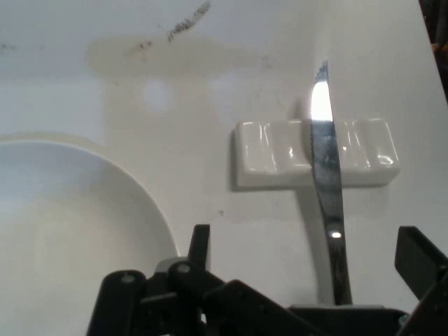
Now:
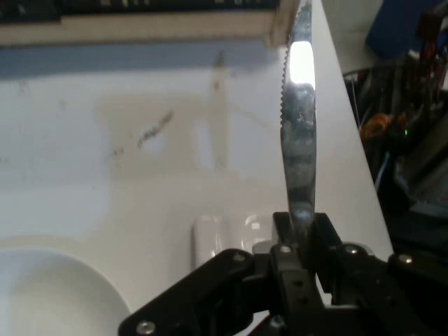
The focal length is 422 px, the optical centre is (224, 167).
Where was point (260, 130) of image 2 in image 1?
[313, 30]
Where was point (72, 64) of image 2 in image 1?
out of view
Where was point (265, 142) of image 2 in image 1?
[319, 44]
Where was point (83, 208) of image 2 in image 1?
[104, 106]
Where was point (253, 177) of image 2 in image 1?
[304, 83]
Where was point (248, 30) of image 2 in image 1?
out of view
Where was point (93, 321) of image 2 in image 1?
[118, 232]
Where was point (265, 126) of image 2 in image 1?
[319, 25]
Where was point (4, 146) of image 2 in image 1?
[10, 30]
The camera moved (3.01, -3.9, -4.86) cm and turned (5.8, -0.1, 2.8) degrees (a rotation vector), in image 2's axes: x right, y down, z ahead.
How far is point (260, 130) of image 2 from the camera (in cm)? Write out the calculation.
Same point in image 1: (313, 30)
Lens distortion: small
Corrected for the turn = (313, 30) rotated by (-5.8, 0.1, -2.8) degrees = (306, 72)
Parallax in y = 72 - 130 = -58 px
Pixels from centre = 72 - 167 = -95 px
Depth = (focal length * move down - pixels from centre * move ahead) / parallax = (422 * (-3.9) - (-95) * (-4.86)) / (-58) = (-1645.8 - 461.7) / (-58) = -2107.5 / (-58) = 36.3 cm
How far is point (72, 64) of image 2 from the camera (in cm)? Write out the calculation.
Same point in image 1: out of view, so can't triangulate
Depth ≈ 38.4 cm
